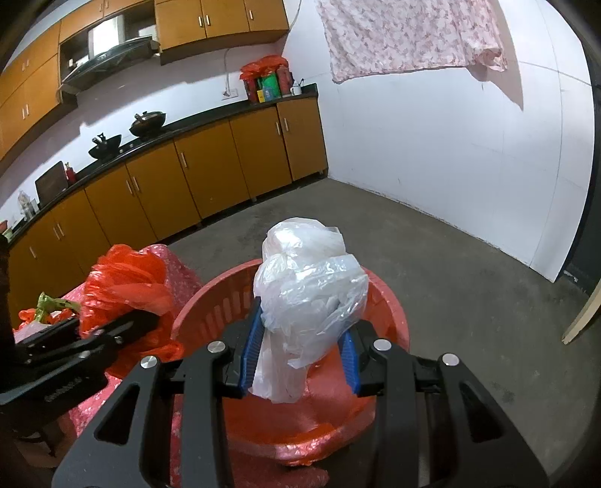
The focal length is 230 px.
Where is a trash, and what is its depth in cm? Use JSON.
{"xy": [311, 287], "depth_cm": 9.2}
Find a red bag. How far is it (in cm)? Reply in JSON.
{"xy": [126, 280], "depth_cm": 12.4}
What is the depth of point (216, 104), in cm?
171.3
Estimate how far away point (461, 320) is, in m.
0.646
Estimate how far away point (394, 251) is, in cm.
103.2
